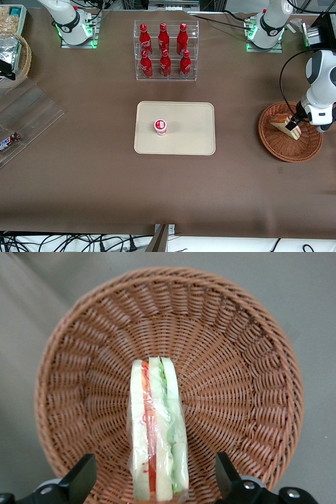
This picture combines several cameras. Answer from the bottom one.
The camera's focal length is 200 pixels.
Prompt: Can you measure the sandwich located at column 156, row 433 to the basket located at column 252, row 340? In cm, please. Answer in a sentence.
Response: My estimate is 15.0 centimetres.

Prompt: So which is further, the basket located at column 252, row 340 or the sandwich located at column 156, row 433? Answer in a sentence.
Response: That would be the basket.

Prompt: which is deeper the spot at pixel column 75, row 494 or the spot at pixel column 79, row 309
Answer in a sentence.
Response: The spot at pixel column 79, row 309 is further away.

